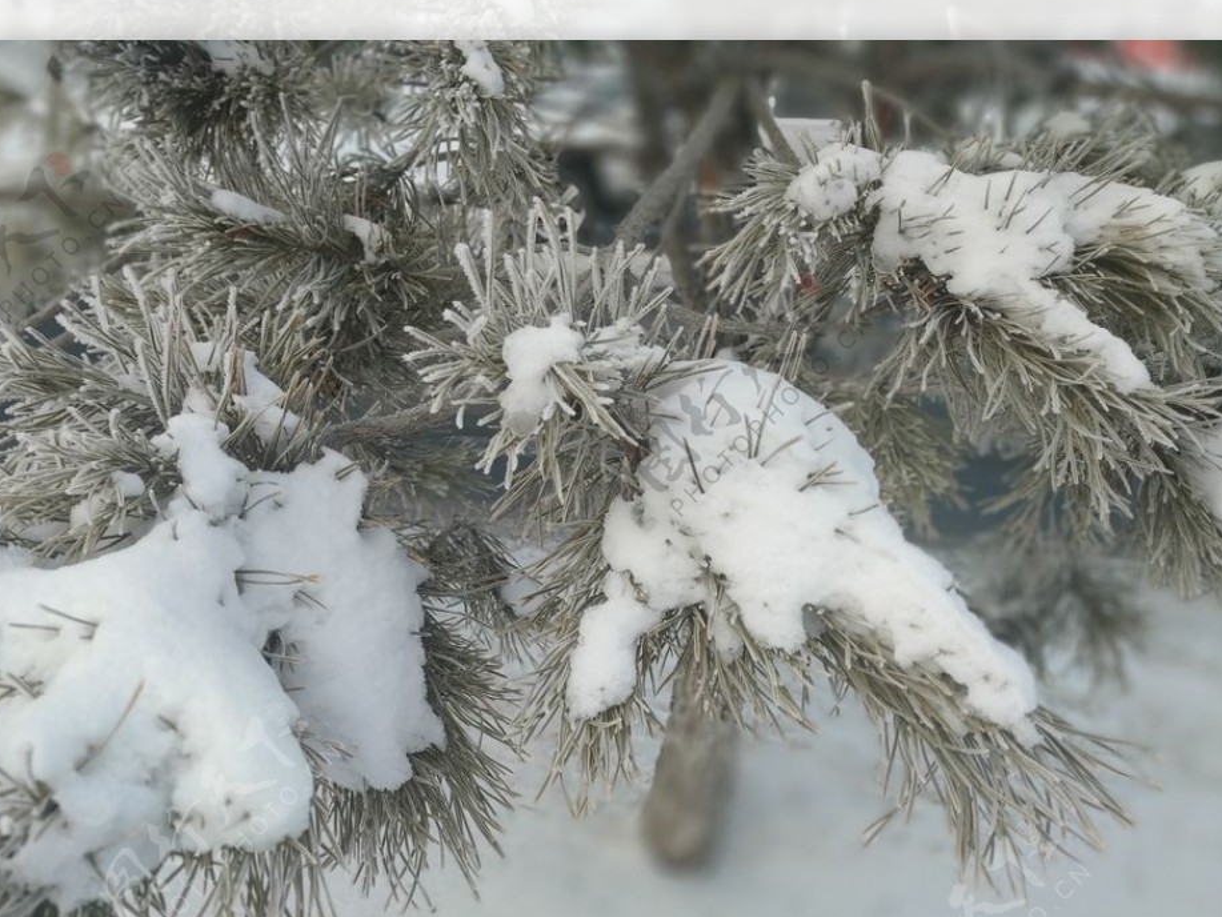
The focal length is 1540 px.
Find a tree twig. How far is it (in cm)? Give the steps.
Position in the image: (676, 169)
Endpoints: (624, 245), (737, 83)
Size in the image = √((737 − 624)² + (245 − 83)²) = 198 px
Physical size ≈ 11.3 cm
Distance = focal length × physical size ÷ size in the image = 1540 × 11.3 ÷ 198 = 87.9 cm
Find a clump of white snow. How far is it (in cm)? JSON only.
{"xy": [169, 663], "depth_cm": 59.3}
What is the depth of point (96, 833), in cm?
57.0
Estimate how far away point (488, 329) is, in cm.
62.0
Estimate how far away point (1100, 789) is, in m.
0.63
